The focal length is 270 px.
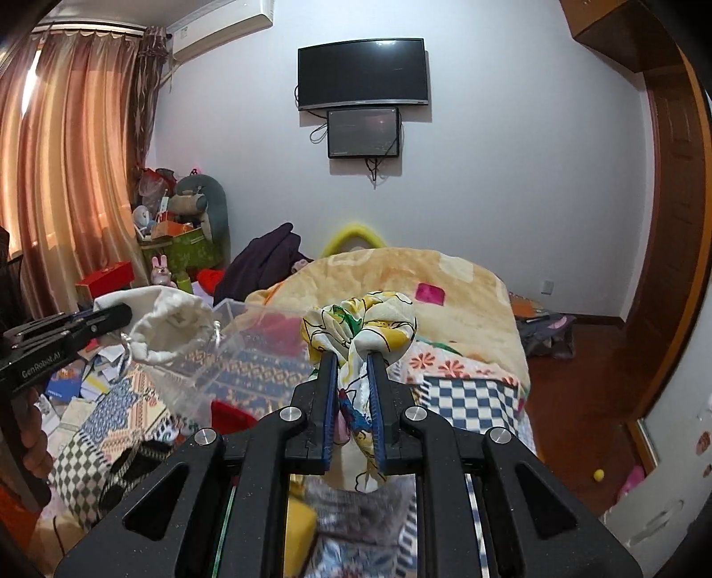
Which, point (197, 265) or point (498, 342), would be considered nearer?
point (498, 342)

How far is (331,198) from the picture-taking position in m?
1.57

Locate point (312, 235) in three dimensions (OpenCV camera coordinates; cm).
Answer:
(-22.3, -37.5, 169.5)

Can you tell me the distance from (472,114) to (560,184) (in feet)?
2.22

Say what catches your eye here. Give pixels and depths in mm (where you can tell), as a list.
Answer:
- clear plastic box (249, 329)
- floral cloth (363, 329): 127 mm
- white drawstring bag (171, 331): 159 mm

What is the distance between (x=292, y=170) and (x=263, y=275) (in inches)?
36.62

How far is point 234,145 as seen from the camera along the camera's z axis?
4.992 feet

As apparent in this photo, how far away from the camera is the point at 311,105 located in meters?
1.28

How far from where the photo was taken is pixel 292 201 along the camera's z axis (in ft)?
5.32

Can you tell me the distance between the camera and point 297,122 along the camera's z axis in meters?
1.40

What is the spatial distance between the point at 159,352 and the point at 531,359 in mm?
1609

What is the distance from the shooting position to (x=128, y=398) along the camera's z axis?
0.910 ft

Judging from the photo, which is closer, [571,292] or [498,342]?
[498,342]

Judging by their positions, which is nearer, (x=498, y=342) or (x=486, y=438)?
(x=486, y=438)

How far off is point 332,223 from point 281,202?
0.36 metres

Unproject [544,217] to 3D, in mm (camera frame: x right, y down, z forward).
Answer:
(1179, -467, 1303)

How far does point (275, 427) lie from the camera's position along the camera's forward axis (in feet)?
0.23

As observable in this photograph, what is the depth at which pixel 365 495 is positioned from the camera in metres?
0.17
